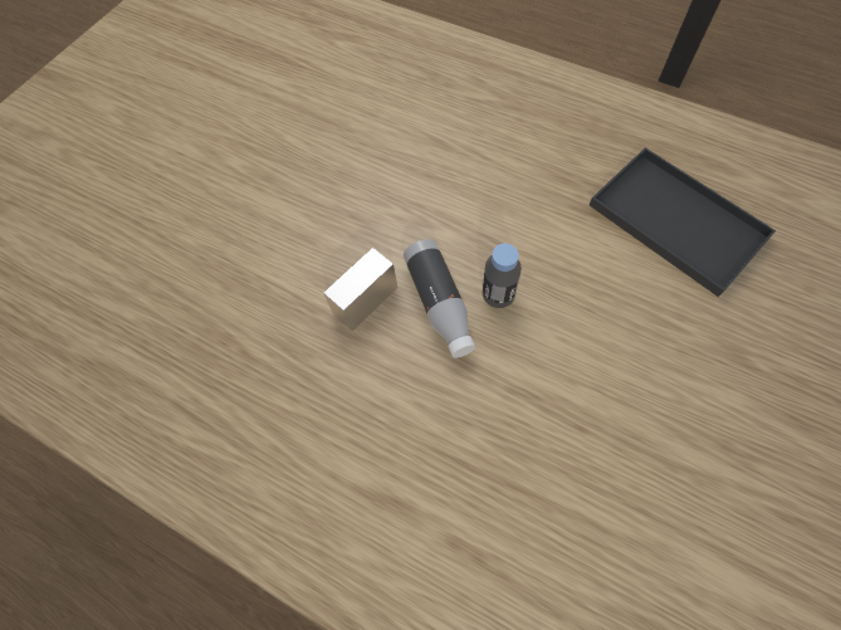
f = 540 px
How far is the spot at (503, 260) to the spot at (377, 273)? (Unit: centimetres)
15 cm
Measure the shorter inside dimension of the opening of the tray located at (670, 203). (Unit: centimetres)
12 cm
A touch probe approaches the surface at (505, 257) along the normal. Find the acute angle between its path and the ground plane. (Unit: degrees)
90 degrees
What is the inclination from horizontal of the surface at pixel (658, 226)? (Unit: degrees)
0 degrees
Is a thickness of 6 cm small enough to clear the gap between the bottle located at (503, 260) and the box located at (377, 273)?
Yes
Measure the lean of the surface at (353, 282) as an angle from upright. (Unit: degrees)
90 degrees
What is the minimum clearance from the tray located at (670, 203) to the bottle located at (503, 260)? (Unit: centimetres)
17 cm
